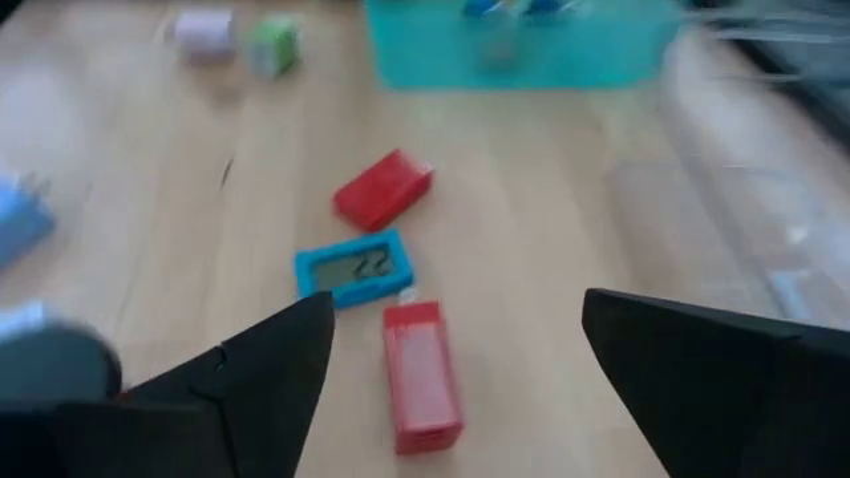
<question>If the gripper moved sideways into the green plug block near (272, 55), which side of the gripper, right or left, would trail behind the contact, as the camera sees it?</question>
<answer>right</answer>
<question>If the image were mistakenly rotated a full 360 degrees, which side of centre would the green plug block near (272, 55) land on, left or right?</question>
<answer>left</answer>
